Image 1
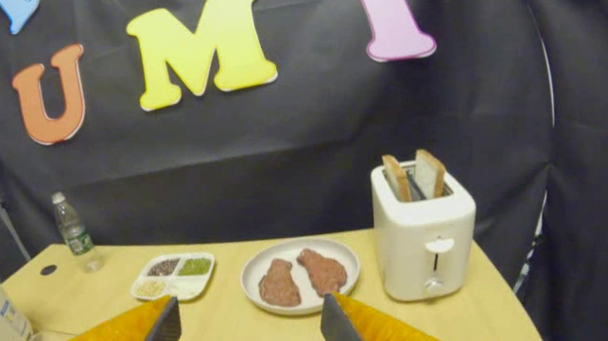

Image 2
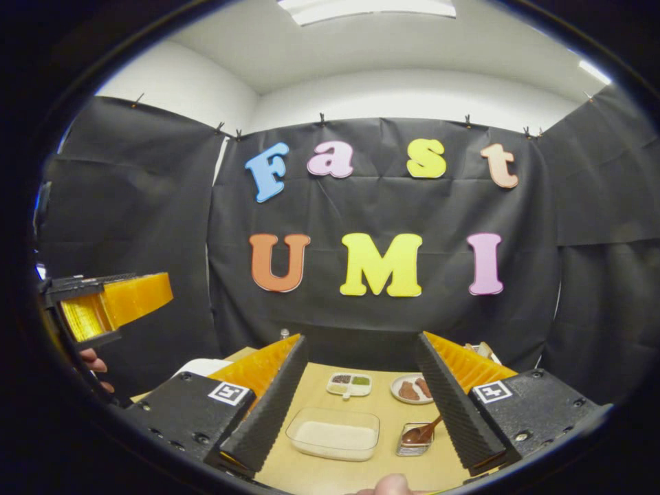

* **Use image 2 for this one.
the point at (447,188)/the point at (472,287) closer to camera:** the point at (472,287)
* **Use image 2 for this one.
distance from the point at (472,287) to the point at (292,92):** 238.0 centimeters
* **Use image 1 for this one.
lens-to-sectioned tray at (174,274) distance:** 52.2 centimeters
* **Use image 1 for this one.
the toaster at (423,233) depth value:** 35.0 centimeters
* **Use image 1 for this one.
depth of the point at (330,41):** 64.3 centimeters
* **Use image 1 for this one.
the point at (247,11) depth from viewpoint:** 64.3 centimeters
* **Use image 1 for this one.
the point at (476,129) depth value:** 67.0 centimeters
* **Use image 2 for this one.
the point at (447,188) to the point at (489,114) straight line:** 90.9 centimeters
